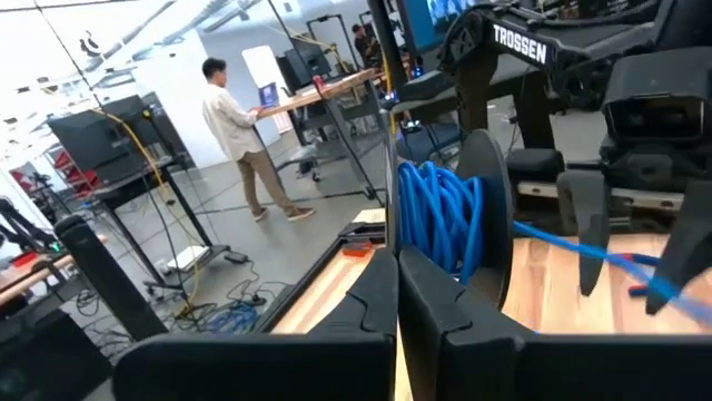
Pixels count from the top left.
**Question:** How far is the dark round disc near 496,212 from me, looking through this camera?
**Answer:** 12.0 cm

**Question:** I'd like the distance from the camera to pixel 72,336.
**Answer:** 207.4 cm

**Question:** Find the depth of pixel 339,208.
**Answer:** 327.6 cm

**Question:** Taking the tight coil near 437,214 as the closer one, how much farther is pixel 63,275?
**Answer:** 191.7 cm

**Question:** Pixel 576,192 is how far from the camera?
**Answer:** 23.7 cm

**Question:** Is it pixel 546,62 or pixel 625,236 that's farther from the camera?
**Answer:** pixel 625,236

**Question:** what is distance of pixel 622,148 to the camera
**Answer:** 23.0 cm

